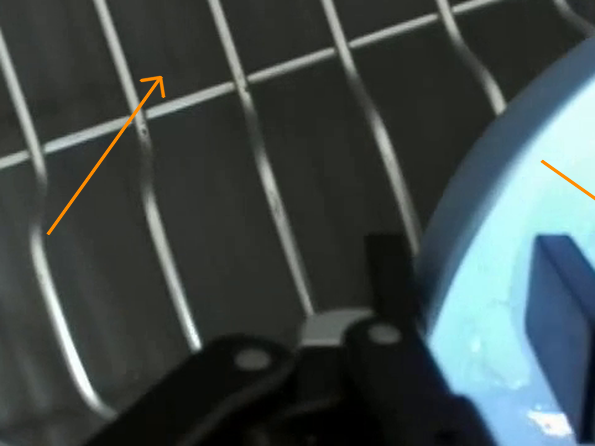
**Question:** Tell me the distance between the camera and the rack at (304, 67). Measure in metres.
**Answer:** Around 0.268 meters.

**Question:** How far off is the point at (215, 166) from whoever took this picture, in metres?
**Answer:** Depth: 0.269 meters.

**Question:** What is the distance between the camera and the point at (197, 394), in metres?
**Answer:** I'd estimate 0.113 meters.

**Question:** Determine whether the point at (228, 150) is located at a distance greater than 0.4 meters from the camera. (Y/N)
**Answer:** N

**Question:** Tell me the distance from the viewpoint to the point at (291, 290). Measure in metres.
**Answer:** It's about 0.276 meters away.

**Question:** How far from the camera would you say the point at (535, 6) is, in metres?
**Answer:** About 0.266 meters from the camera.

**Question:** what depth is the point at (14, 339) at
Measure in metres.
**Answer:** About 0.276 meters.

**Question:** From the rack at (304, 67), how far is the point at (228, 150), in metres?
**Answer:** Approximately 0.034 meters.

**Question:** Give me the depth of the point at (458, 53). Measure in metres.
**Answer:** Around 0.267 meters.

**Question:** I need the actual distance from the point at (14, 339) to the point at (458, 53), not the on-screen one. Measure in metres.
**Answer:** Roughly 0.158 meters in a straight line.

